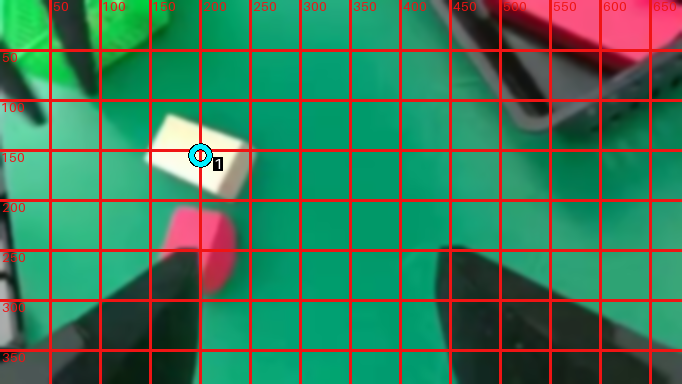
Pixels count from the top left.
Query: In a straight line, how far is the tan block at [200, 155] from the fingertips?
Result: About 20.8 cm from the tan block at [200, 155].
